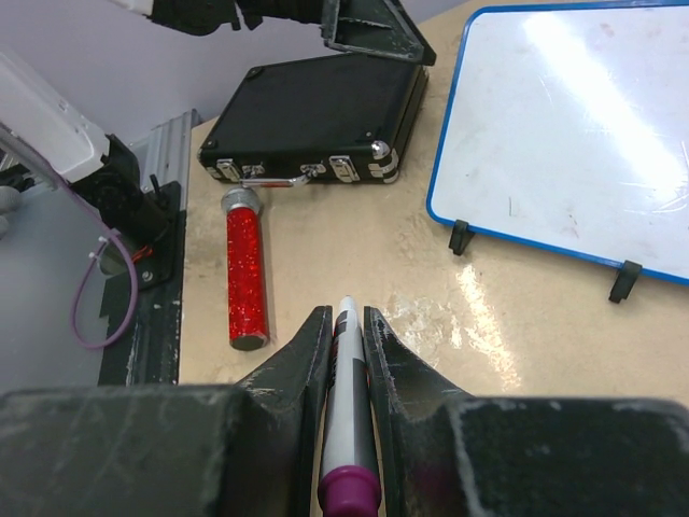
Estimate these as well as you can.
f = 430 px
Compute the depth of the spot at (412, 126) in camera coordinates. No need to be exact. 57 cm
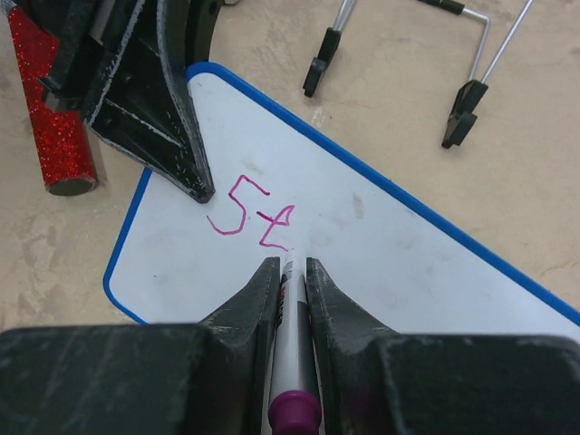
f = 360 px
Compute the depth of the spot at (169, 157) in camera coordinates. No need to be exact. 22 cm
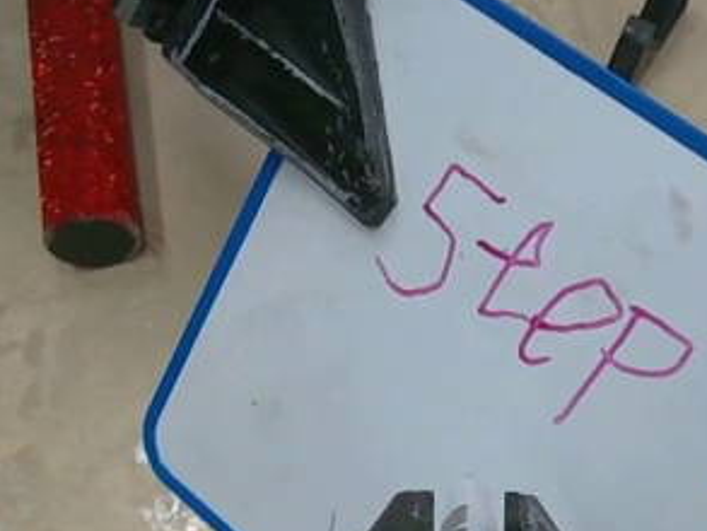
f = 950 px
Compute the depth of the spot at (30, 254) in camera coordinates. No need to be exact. 45 cm
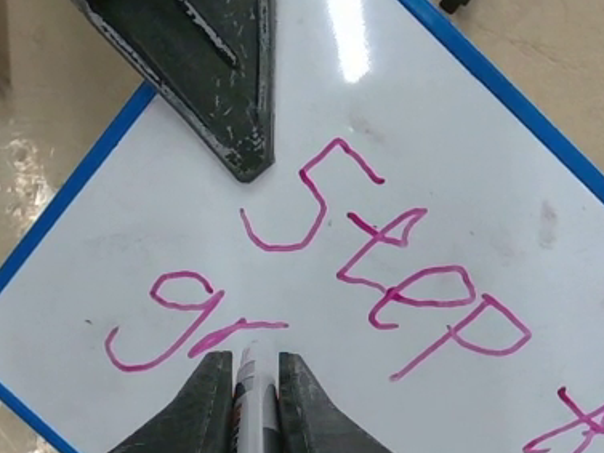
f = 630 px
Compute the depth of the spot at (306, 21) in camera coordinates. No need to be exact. 20 cm
